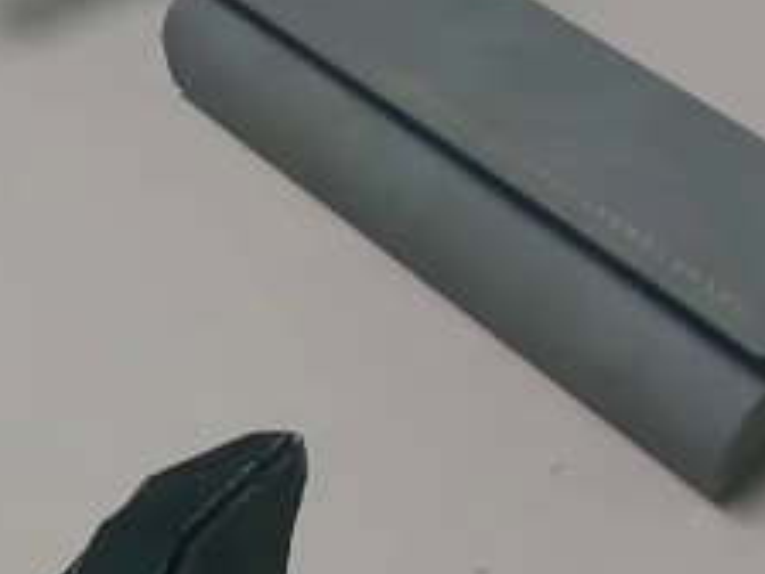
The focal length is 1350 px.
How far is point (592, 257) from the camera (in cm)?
23.2
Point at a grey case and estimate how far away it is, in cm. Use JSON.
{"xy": [677, 271], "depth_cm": 22.4}
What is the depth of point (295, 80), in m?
0.266
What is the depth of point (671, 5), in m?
0.315
